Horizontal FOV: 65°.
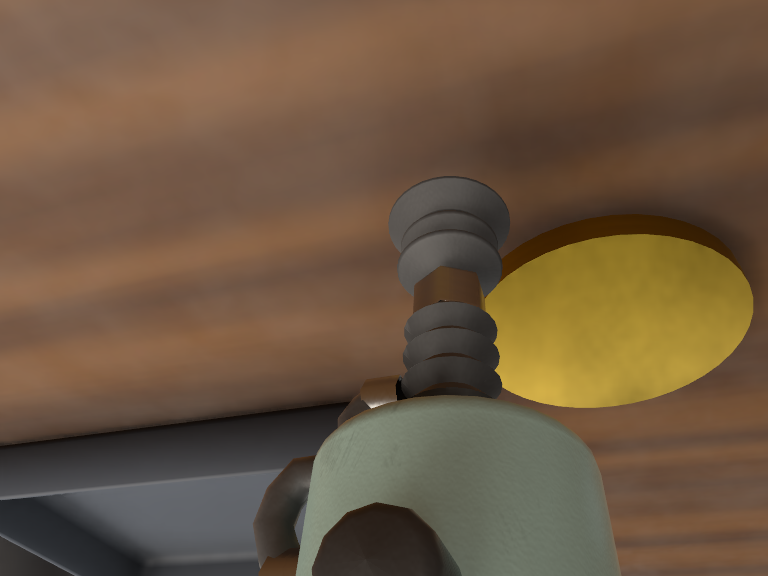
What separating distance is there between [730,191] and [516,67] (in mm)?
66

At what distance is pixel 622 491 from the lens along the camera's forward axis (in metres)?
0.268

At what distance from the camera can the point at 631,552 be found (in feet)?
1.042

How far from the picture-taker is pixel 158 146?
150 millimetres

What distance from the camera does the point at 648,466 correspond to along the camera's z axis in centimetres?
25.1

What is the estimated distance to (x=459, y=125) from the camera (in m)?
0.141

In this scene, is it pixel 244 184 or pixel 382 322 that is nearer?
pixel 244 184

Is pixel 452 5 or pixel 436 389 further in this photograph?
pixel 452 5

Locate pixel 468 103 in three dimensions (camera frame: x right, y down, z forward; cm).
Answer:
(1.9, -4.2, 13.7)

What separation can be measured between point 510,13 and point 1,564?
0.400 meters

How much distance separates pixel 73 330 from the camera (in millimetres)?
208

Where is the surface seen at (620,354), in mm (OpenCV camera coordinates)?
(74, 21, 186)

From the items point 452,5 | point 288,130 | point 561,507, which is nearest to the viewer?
point 561,507

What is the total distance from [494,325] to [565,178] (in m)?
0.065

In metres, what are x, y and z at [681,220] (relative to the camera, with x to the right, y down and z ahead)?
(0.078, -0.018, 0.157)

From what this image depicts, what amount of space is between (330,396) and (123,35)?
0.142m

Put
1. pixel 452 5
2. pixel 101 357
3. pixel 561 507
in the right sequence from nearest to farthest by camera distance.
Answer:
pixel 561 507
pixel 452 5
pixel 101 357

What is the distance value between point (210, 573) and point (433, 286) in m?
0.312

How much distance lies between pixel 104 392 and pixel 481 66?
0.191 m

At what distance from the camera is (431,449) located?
67mm

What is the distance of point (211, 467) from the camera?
223 millimetres

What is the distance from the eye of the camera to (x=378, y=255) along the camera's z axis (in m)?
0.173

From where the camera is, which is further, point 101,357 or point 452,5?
point 101,357
